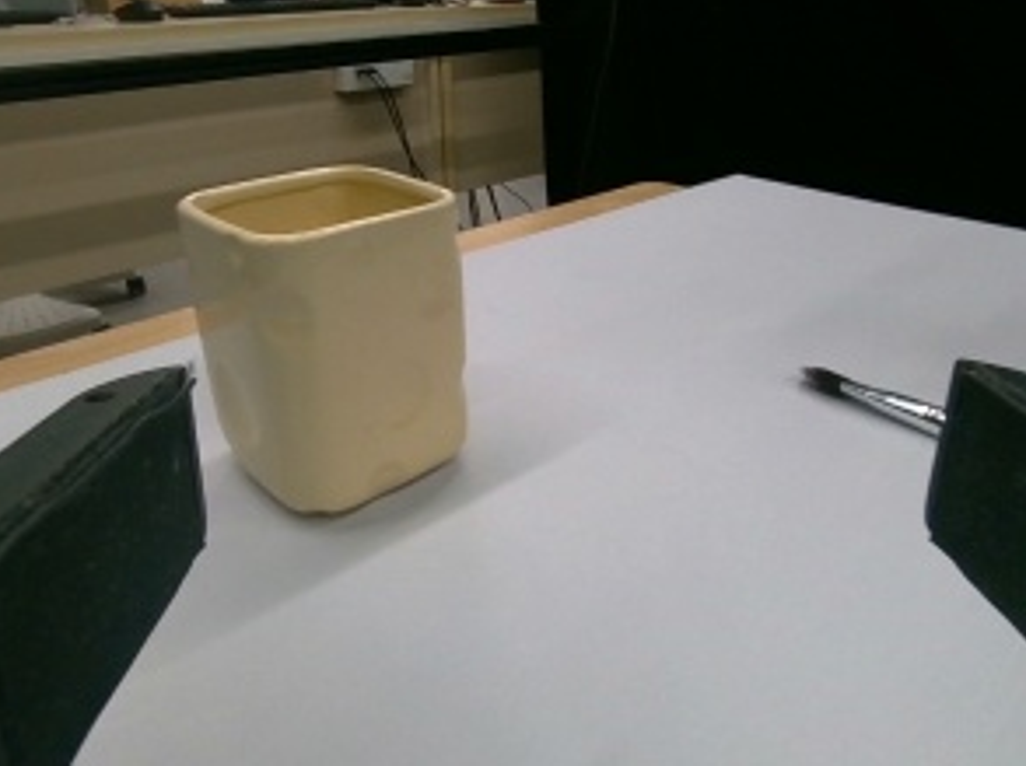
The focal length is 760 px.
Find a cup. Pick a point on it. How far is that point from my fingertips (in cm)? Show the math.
Where the fingertips would meet: at (549, 396), depth ≈ 11.4 cm
Cup: at (330, 337), depth ≈ 24.4 cm
Ahead = object depth - fingertip depth = 24.4 - 11.4 = 13.0 cm
Right of the fingertips ≈ -5.9 cm
Down from the fingertips ≈ -1.0 cm
Straight-line distance = √(ahead² + right² + down²) = √(13.0² + (-5.9)² + (-1.0)²) = 14.3 cm
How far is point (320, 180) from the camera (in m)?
0.31
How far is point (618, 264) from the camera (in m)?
0.52
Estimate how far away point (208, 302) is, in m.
0.27
